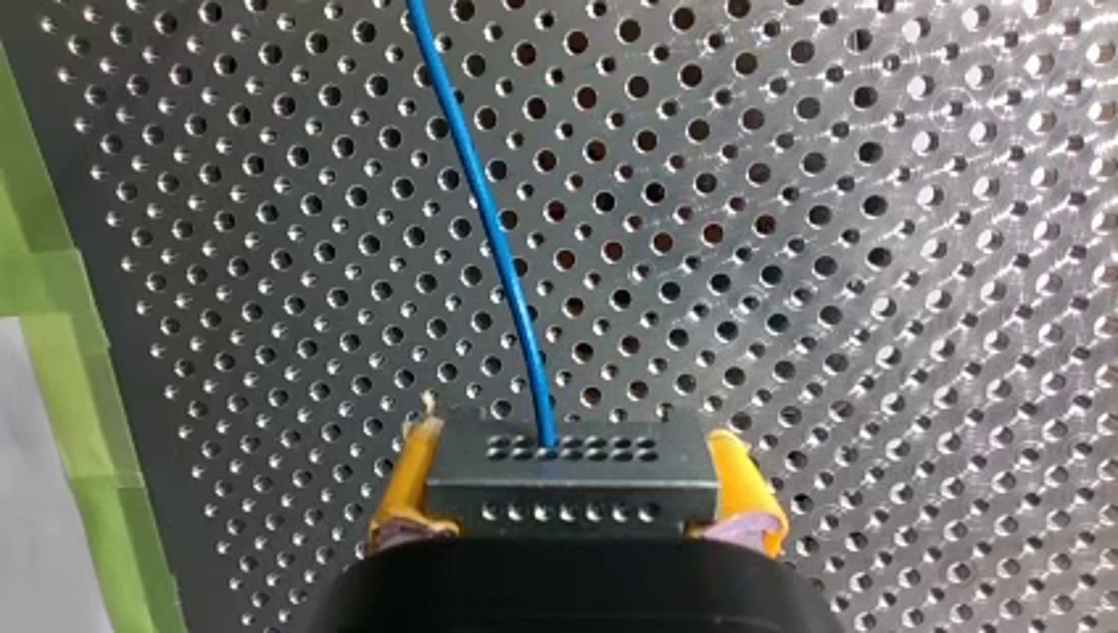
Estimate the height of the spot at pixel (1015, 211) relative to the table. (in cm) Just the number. 0.0
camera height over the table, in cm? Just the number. 31.8
